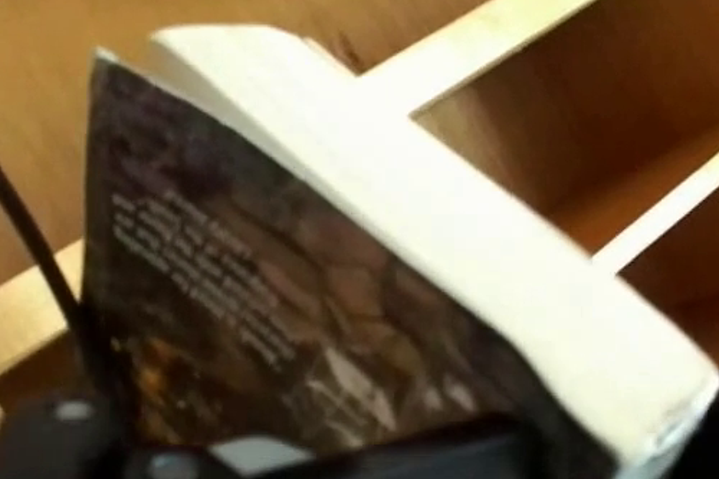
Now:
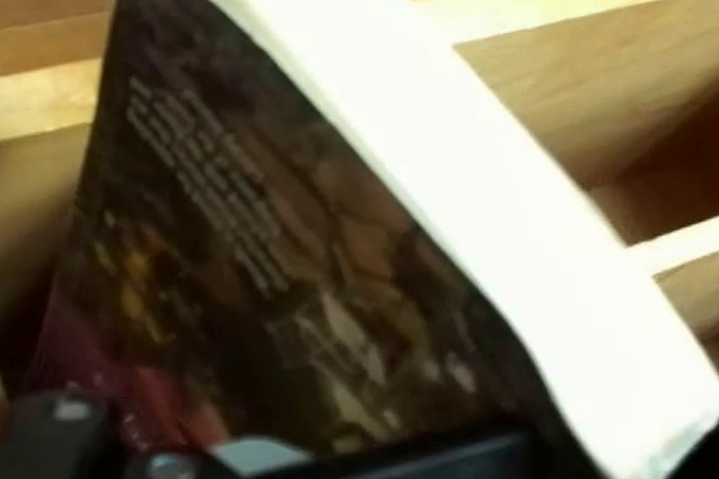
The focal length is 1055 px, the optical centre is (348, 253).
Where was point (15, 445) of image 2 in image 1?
on the gripper
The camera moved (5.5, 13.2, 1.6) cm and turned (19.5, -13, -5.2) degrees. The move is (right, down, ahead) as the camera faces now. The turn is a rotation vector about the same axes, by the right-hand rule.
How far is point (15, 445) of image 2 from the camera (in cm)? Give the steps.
In image 1: it moves with the camera, so can't triangulate
Depth by eye ≈ 11.7 cm
